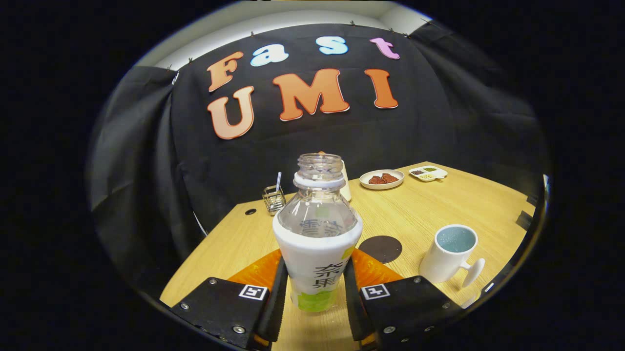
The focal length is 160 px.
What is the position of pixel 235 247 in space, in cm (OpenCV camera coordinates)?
(-22.8, 21.1, 37.2)

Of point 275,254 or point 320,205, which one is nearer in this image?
point 320,205

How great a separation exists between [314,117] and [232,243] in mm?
690

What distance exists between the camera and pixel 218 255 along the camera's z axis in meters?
0.338

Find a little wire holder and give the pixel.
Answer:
(273, 199)

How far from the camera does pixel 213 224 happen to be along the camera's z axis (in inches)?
31.27

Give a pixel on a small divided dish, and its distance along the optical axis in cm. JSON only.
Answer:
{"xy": [428, 173], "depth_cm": 58.5}

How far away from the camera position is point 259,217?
54.5 cm

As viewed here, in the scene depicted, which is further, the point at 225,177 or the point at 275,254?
the point at 225,177

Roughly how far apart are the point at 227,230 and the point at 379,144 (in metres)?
0.828

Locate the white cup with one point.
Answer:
[451,253]

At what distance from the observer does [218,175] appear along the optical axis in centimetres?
73.9

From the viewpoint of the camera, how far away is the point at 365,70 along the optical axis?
2.177 feet

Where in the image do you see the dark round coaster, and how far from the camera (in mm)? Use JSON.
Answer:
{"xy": [381, 248], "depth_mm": 284}

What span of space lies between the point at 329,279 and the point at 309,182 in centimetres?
8.7

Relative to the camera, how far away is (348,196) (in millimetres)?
517

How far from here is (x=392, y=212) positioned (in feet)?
1.314

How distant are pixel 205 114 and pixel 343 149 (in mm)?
788

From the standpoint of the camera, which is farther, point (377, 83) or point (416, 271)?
point (377, 83)

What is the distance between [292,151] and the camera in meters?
0.746

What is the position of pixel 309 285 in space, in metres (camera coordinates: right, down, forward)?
(-0.006, 0.097, 0.104)

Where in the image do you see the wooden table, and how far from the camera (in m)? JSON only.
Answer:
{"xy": [439, 204], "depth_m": 0.357}

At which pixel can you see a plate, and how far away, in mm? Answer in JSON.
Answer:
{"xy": [382, 179], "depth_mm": 636}
